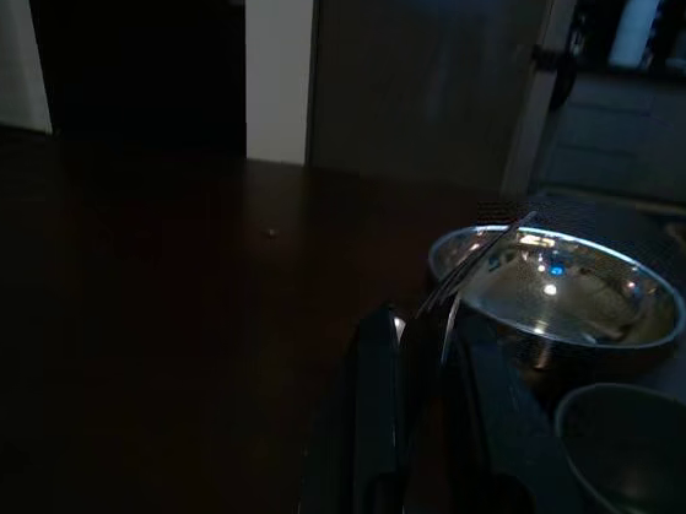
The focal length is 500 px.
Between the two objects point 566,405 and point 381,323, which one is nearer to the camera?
point 381,323

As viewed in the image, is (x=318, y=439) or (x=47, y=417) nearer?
(x=318, y=439)

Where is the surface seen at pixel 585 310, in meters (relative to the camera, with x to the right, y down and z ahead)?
(0.175, 0.039, 0.353)

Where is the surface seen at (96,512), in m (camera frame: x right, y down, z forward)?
(-0.105, 0.109, 0.217)

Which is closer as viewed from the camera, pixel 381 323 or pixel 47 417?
pixel 381 323

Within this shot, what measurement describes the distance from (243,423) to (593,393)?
17.6 centimetres

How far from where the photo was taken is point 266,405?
28.0cm

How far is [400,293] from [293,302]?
0.088 metres

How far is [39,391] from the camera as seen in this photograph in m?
0.281

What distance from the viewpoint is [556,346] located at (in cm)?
26.9

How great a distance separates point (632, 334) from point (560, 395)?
8.8cm

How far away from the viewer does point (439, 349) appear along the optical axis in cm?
8.6

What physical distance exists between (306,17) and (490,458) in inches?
43.83

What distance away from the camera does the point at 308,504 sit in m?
0.065

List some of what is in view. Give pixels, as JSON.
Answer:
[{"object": "fork", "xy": [464, 271]}]

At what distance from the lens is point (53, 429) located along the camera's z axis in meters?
0.257

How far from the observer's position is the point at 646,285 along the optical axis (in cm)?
34.6

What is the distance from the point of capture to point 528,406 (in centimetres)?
7.4
